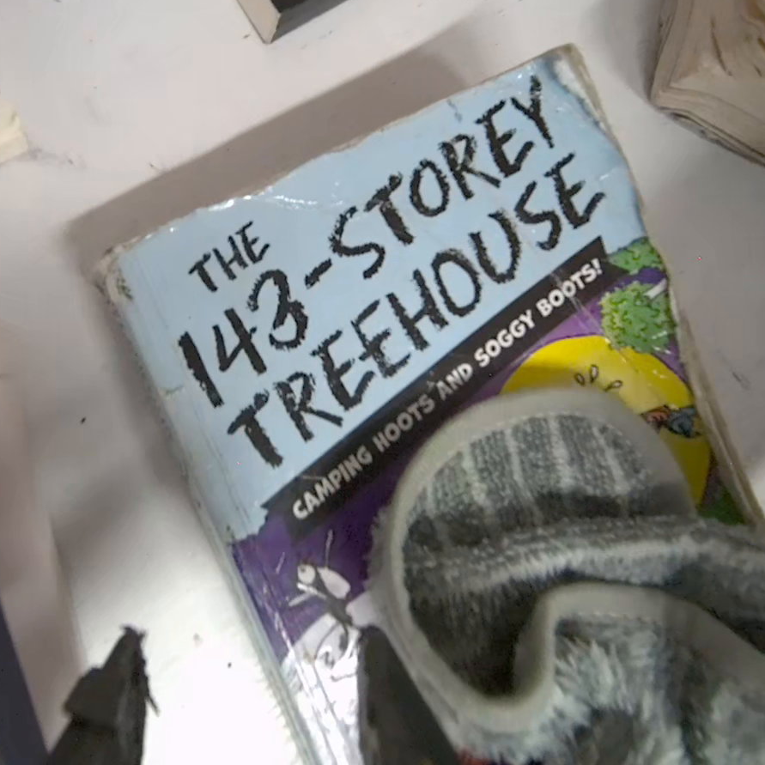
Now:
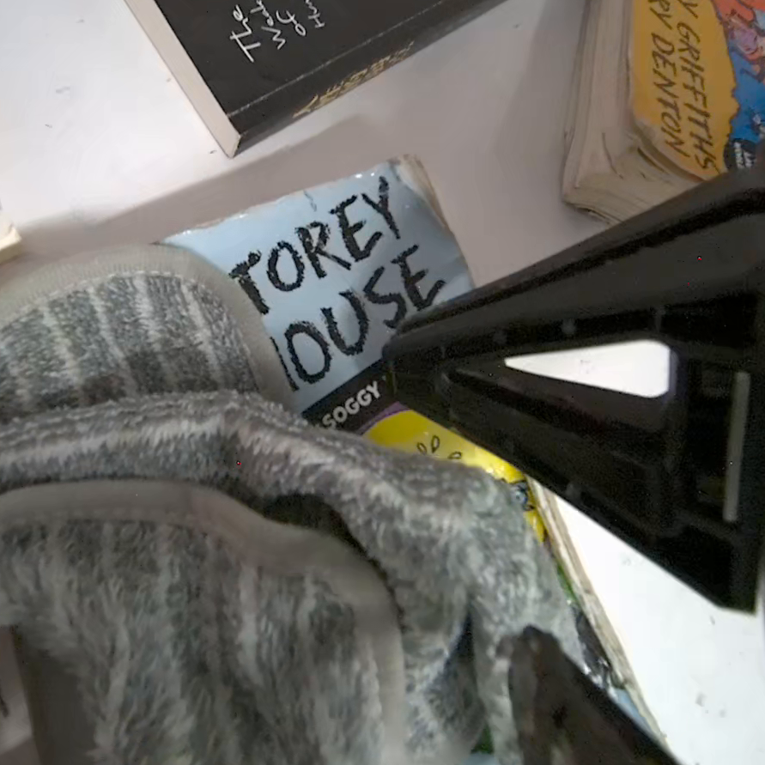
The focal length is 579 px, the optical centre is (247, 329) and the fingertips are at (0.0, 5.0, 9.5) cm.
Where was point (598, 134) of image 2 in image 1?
[705, 21]
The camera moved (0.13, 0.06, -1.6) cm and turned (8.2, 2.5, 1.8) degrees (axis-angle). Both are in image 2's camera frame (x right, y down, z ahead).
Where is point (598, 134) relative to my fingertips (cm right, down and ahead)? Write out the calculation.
Match in image 1: (705, 21)
Lens distortion: small, but non-square pixels can throw off triangulation
Depth ~ 20.9 cm
Right of the camera ~ 12.7 cm
Down from the camera ~ -6.6 cm
From the fingertips = (right, down, depth) - fingertips = (12.7, -6.6, 20.9) - (0.0, 5.0, 9.5) = (12.7, -11.6, 11.4) cm
Would the fingertips close on that exact spot? no
